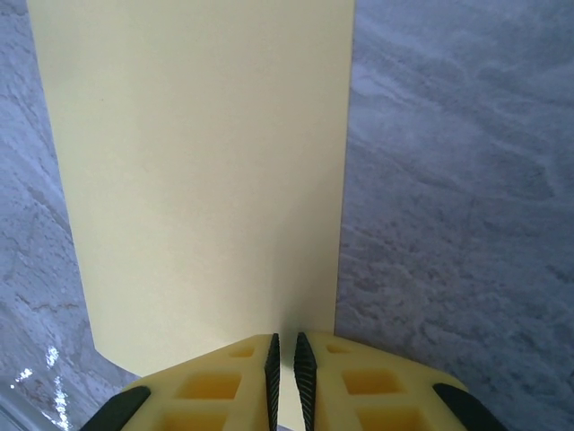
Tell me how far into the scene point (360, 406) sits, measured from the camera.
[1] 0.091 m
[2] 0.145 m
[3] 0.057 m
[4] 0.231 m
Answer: [3]
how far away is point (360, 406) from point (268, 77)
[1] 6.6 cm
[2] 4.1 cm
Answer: [1]
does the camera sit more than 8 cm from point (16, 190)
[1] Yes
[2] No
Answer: [1]
